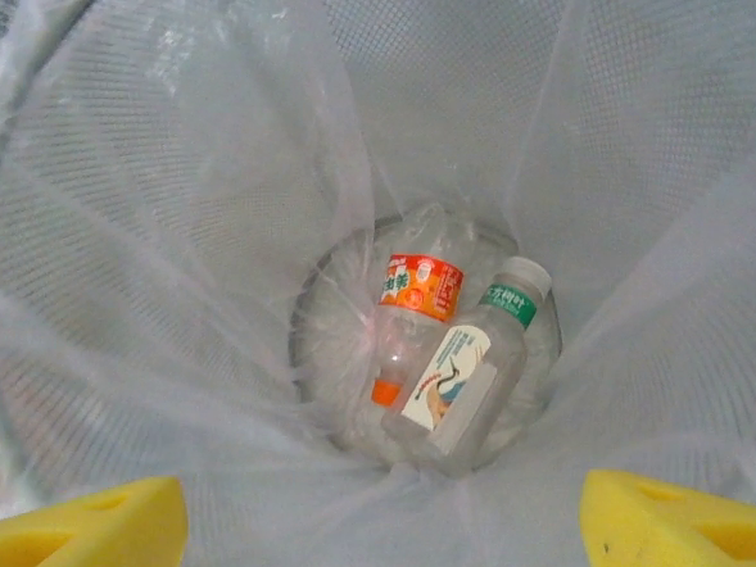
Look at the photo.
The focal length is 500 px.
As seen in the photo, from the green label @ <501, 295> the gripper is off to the left.
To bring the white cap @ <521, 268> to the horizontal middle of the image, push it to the left.
